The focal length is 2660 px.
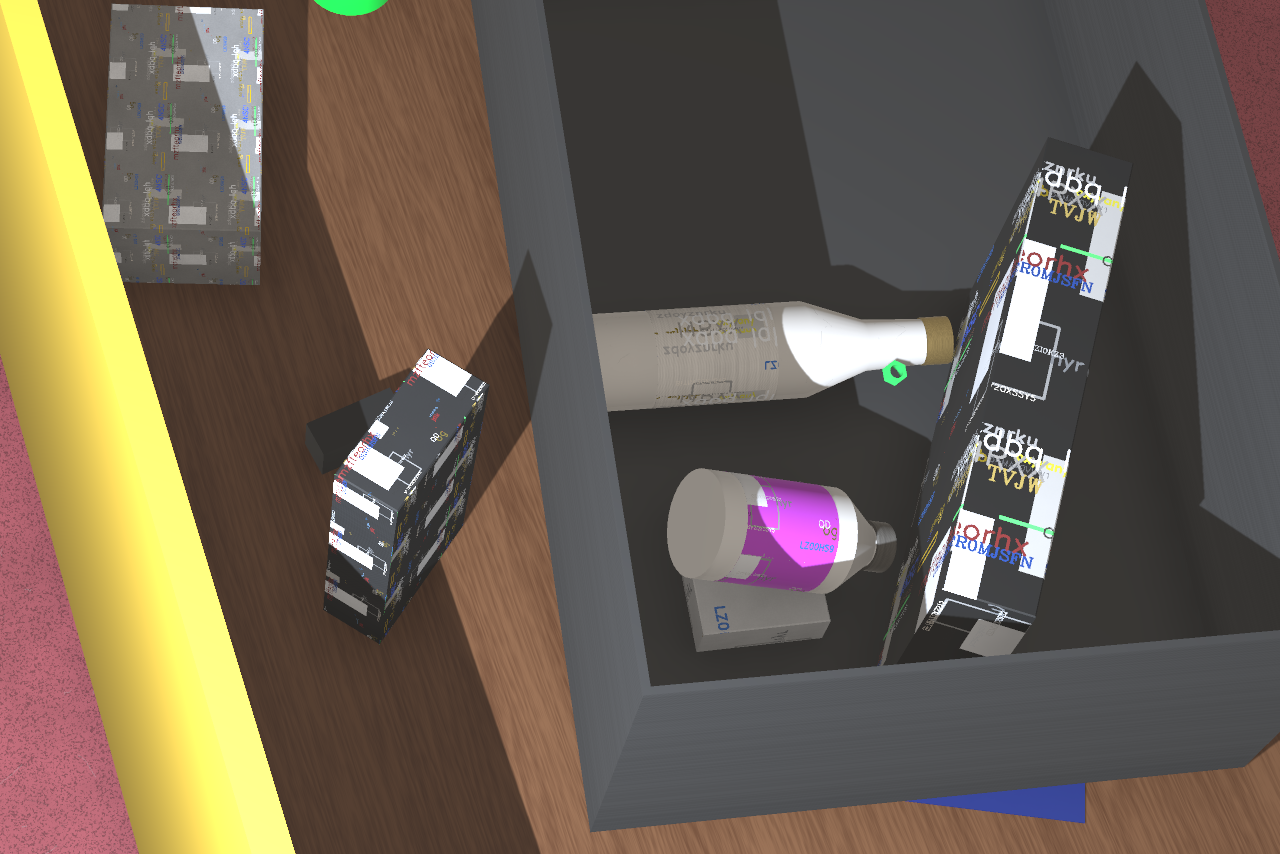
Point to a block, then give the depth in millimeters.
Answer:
(342,430), 1587 millimeters

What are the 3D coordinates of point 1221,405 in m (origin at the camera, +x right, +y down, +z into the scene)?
(0.346, -0.013, 1.584)

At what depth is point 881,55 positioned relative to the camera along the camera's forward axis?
5.887 ft

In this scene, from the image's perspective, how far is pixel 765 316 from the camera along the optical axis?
162.2 cm

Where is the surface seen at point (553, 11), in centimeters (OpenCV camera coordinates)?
(-5.8, -27.7, 177.3)

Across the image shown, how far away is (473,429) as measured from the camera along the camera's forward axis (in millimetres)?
1463

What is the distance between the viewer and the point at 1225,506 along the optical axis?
5.211 ft

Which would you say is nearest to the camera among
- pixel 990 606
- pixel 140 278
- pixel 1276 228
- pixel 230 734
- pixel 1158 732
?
pixel 230 734

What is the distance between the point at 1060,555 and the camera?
1.643 m

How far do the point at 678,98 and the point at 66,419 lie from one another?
468 millimetres

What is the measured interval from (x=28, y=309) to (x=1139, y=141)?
0.793 m

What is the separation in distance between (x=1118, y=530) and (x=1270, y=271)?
224mm

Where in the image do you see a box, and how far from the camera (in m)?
(402, 495), 1.399 m

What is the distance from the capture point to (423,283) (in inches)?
65.80

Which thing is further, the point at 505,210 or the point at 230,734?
the point at 505,210

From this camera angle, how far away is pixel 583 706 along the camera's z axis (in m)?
1.516

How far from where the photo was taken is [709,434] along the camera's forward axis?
164.7cm

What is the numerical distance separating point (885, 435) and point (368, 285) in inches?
13.27

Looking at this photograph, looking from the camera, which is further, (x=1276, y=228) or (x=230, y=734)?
(x=1276, y=228)
